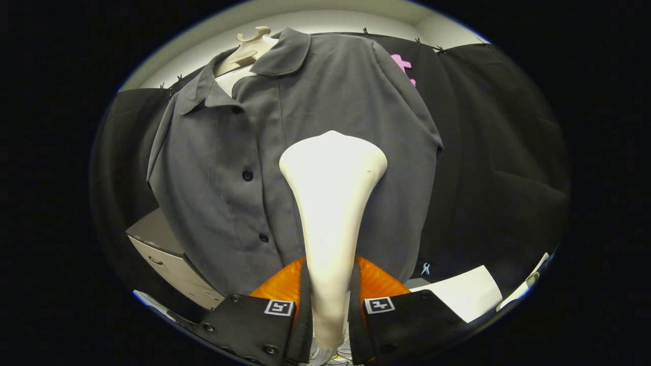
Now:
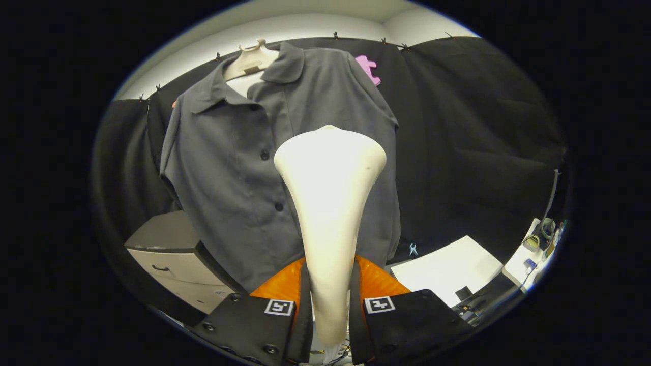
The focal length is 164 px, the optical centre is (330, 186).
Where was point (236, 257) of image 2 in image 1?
[221, 272]
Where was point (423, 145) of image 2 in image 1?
[458, 162]
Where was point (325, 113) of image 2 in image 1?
[334, 120]
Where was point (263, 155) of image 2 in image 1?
[245, 175]
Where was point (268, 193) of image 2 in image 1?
[250, 219]
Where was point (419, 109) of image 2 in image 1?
[457, 121]
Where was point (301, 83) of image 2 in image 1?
[302, 76]
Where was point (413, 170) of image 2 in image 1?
[443, 188]
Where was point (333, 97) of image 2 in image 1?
[348, 96]
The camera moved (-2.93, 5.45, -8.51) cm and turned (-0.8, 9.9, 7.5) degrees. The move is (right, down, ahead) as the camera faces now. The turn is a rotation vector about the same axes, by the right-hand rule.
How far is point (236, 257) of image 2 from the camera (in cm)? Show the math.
Match in image 1: (221, 272)
Lens distortion: too large to triangulate
Depth ≈ 28.2 cm
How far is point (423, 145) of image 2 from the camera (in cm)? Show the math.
Match in image 1: (458, 162)
Lens distortion: too large to triangulate
Depth ≈ 100.1 cm
